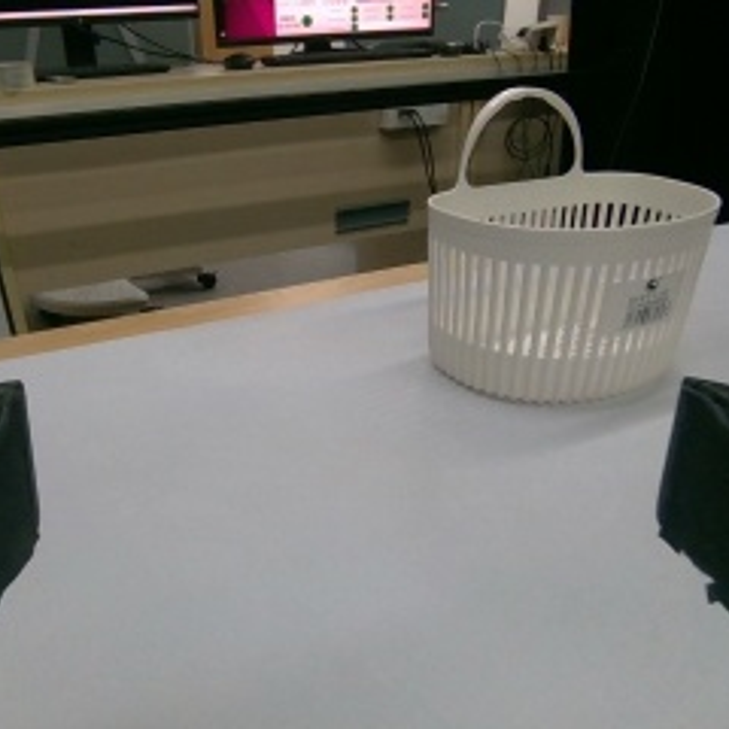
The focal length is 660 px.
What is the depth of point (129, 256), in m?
1.52
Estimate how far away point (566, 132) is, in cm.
149.4
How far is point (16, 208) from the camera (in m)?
1.38
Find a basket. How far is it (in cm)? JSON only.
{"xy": [566, 253], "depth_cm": 32.0}
